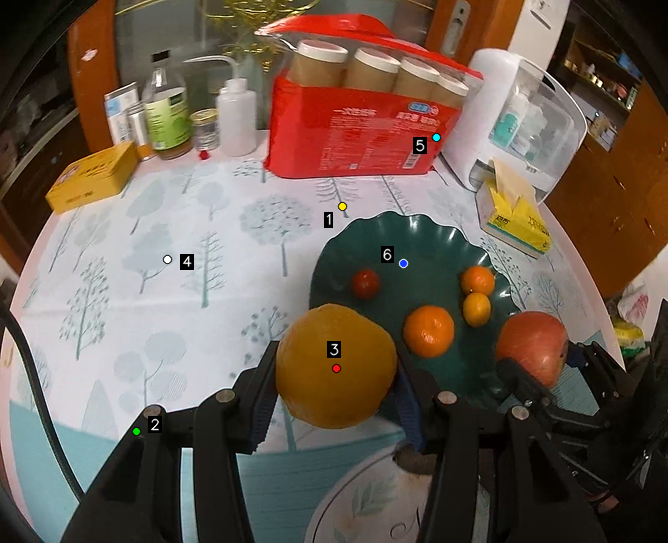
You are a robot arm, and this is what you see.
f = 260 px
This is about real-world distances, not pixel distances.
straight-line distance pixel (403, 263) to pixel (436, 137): 8.7 inches
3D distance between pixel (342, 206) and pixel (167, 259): 8.7 inches
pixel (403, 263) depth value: 10.9 inches
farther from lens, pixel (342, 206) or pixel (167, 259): pixel (342, 206)
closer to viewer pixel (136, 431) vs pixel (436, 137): pixel (136, 431)
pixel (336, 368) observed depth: 3.3 inches
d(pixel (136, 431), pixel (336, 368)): 2.8 inches
